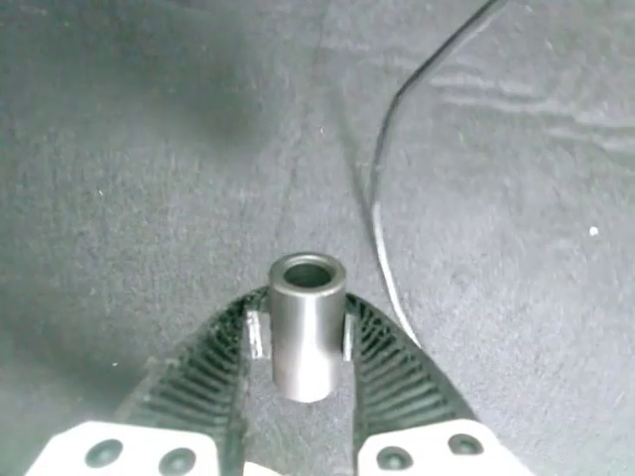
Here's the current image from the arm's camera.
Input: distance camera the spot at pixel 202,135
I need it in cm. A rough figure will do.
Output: 18 centimeters
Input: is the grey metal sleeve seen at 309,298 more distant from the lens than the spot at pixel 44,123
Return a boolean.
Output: false
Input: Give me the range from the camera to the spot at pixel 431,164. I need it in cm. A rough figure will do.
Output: 19 centimeters
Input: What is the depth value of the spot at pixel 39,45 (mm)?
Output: 170 millimeters
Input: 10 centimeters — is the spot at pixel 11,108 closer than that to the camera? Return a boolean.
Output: false
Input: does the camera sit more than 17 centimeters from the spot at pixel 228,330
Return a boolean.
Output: false
